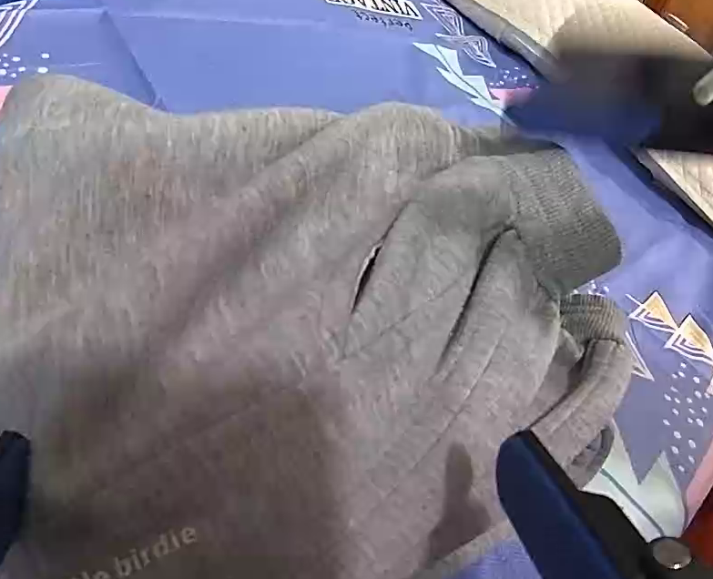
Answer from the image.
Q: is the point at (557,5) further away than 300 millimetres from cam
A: yes
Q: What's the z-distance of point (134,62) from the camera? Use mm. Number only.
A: 358
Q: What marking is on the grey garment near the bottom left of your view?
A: Printed lettering, including "birdie"
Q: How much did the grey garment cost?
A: Can't tell from the photo
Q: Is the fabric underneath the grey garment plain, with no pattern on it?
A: No, it's patterned
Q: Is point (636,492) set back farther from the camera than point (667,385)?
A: no
